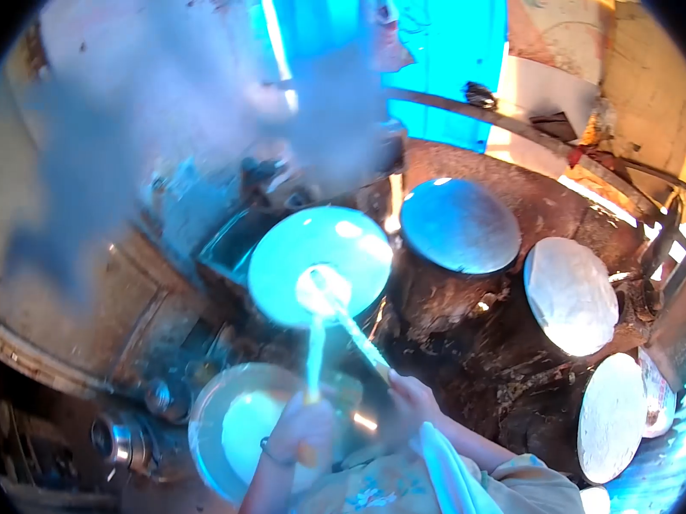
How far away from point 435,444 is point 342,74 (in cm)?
108.7

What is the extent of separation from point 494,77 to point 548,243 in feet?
1.834

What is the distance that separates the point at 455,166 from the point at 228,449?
1.381m

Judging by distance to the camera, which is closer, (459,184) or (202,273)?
(459,184)

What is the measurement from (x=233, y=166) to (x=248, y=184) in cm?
11.0

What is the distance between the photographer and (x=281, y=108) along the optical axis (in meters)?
1.082

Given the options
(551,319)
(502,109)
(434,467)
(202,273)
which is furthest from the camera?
(202,273)

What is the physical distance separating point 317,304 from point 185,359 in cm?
119.2

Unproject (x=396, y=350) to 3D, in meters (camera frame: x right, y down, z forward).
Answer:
(0.238, 0.416, 1.108)

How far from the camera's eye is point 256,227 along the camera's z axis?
1.194 metres

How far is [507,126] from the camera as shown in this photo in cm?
65.3

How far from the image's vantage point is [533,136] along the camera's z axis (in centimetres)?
62.3

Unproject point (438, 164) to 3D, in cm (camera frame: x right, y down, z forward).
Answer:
(39.5, -38.9, 100.3)

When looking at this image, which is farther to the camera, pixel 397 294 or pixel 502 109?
pixel 397 294

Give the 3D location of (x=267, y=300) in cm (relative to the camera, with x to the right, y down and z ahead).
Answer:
(-18.6, 10.8, 63.1)

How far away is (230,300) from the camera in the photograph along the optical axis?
1.265 meters

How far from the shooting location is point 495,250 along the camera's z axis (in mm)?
635

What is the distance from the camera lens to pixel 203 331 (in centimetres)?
125.3

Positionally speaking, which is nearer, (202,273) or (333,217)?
(333,217)

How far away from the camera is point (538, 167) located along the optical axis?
0.747 metres

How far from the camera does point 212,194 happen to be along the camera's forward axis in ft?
3.214

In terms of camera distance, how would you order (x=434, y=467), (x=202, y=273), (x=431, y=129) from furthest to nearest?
1. (x=202, y=273)
2. (x=431, y=129)
3. (x=434, y=467)

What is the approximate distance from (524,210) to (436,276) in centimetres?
54.3
